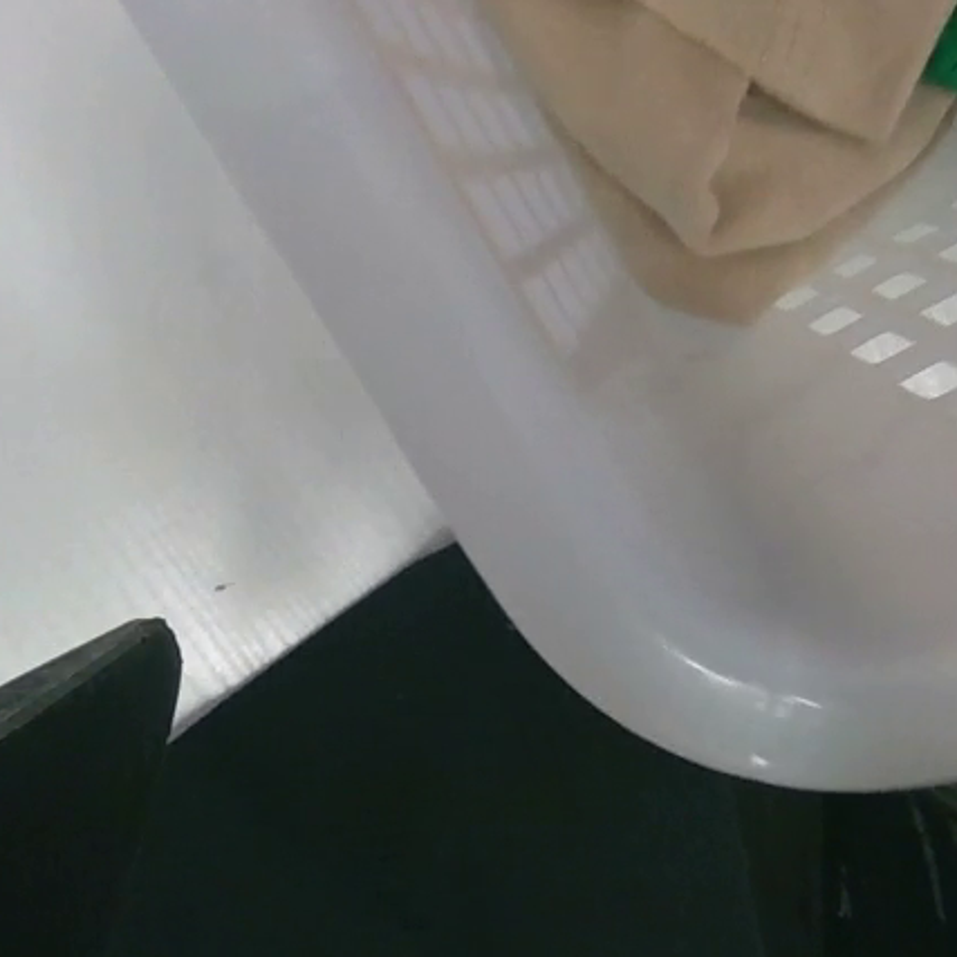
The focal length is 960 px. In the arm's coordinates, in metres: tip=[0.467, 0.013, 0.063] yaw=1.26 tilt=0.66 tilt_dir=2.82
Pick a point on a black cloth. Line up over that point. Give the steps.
Black cloth: pixel (456, 886)
Where the gripper would land: (447, 577)
Gap right in the image ~ -0.001 m
Gap up in the image ~ -0.070 m
Image right, in the arm's axes = (cos(yaw), sin(yaw)) = (cos(1.26), sin(1.26)) = (0.306, 0.952)
Image up, in the arm's axes = (-sin(yaw), cos(yaw)) = (-0.952, 0.306)
Move = gap right * image right + gap up * image up = -0.001 * (0.306, 0.952) + (-0.070) * (-0.952, 0.306) = (0.066, -0.022) m
New position = tip + move = (0.467, 0.013) + (0.066, -0.022) = (0.533, -0.009) m
Length of the move = sqrt(0.066**2 + (-0.022)**2) = 0.070 m
Already lined up (within 0.02 m)? 0.070 >= 0.02, so no
